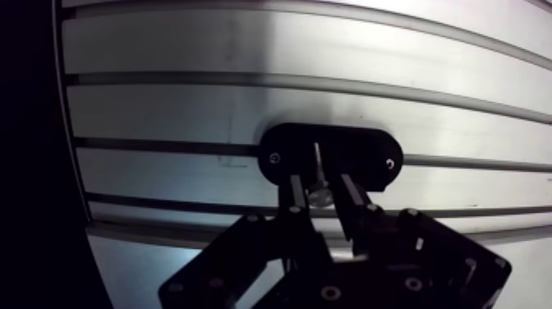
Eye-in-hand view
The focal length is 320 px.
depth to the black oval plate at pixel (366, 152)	21.0 cm
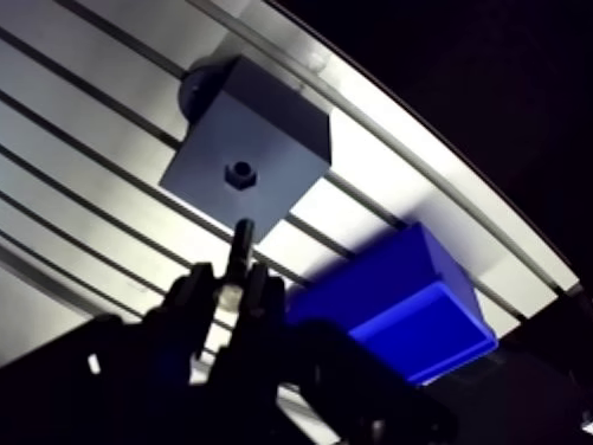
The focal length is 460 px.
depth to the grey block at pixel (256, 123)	23.8 cm
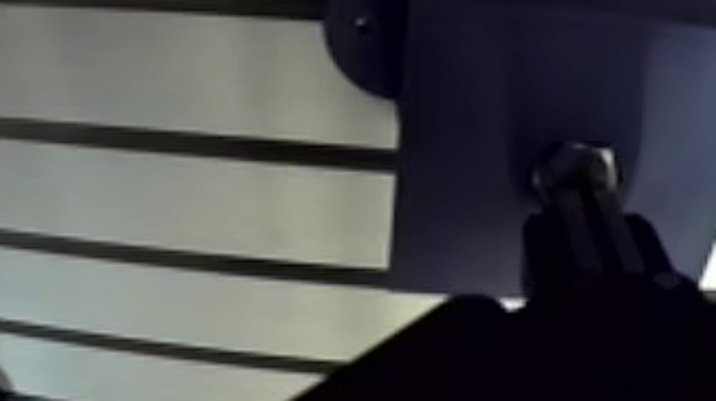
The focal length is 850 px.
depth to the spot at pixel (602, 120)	16.3 cm
